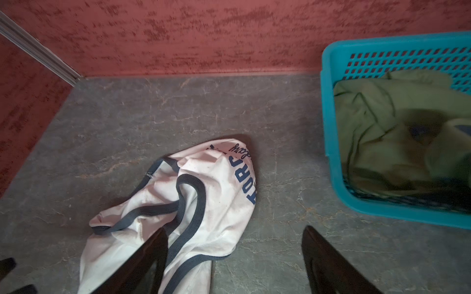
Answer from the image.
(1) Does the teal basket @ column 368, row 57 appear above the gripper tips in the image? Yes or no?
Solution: Yes.
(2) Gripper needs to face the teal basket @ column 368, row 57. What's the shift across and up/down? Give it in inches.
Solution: Right 9.4 inches; up 3.3 inches.
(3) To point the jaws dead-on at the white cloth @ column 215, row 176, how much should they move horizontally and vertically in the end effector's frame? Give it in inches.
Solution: Left 1.0 inches; down 3.2 inches.
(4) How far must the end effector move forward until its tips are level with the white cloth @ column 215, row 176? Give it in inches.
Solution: Approx. 6.3 inches.
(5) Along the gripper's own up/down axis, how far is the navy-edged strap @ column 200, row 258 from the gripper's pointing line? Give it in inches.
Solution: Down 7.7 inches.
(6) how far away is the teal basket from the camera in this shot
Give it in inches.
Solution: Approx. 11.2 inches.
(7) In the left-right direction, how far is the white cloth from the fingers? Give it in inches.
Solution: Left 1.0 inches.
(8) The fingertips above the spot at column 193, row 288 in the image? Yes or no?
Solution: Yes.
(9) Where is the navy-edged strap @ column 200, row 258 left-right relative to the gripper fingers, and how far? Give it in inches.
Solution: Left 2.0 inches.
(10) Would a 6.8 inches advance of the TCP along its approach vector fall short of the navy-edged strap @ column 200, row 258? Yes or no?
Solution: No.
